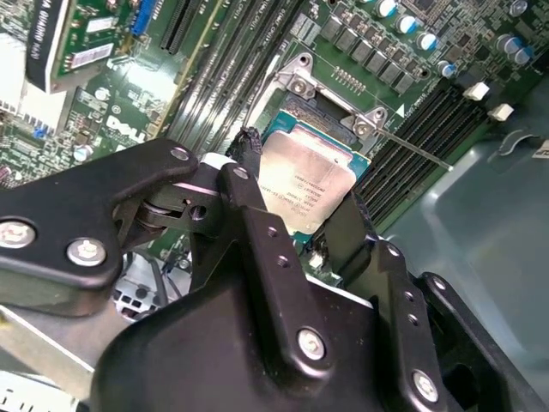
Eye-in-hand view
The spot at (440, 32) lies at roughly 0.18 m from the camera.
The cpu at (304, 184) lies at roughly 0.15 m from the camera.
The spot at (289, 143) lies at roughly 0.14 m from the camera.
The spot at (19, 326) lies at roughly 0.06 m from the camera.
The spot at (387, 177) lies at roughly 0.23 m from the camera.
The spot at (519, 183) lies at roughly 0.18 m from the camera.
